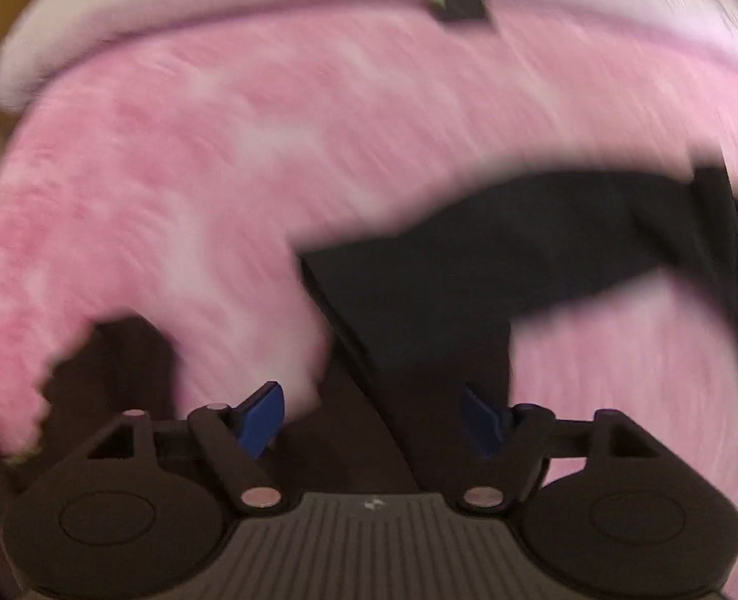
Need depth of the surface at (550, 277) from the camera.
I'd say 22 cm.
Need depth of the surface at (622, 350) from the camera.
I'd say 21 cm.
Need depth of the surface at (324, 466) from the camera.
I'd say 20 cm.
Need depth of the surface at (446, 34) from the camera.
I'd say 34 cm.
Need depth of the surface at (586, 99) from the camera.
I'd say 30 cm.
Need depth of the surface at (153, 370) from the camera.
I'd say 21 cm.
